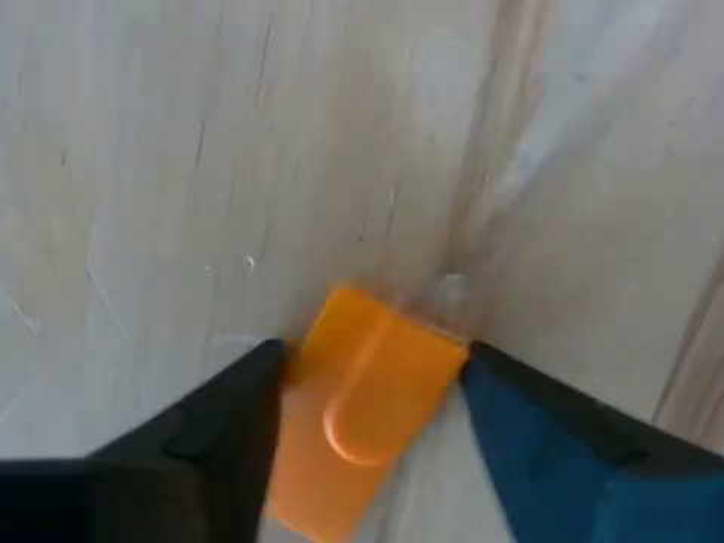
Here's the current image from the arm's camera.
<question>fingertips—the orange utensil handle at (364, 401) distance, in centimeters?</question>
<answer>~1.1 cm.</answer>
